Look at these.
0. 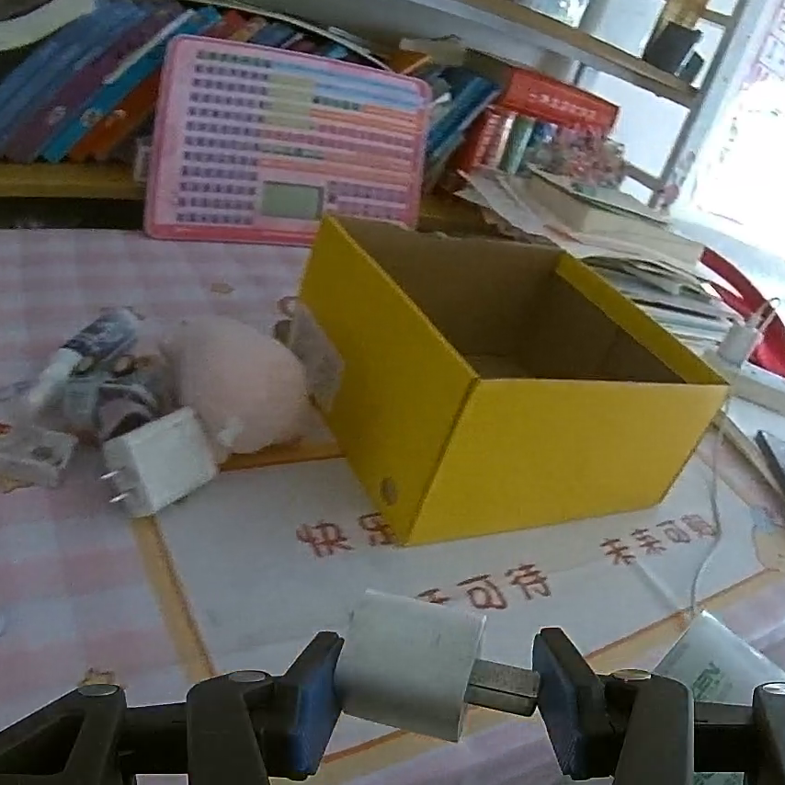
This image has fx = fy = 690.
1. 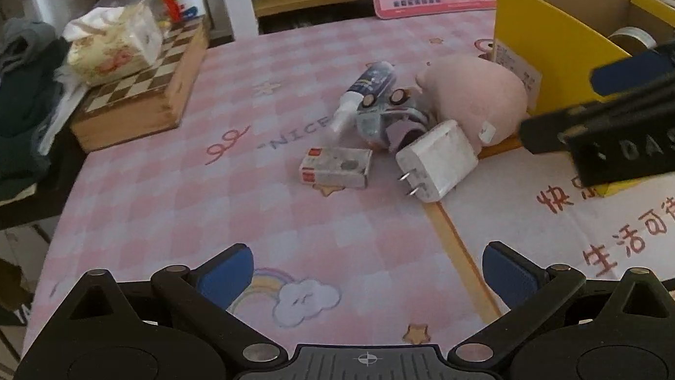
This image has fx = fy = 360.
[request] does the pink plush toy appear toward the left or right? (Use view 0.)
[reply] left
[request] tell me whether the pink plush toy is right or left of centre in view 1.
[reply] right
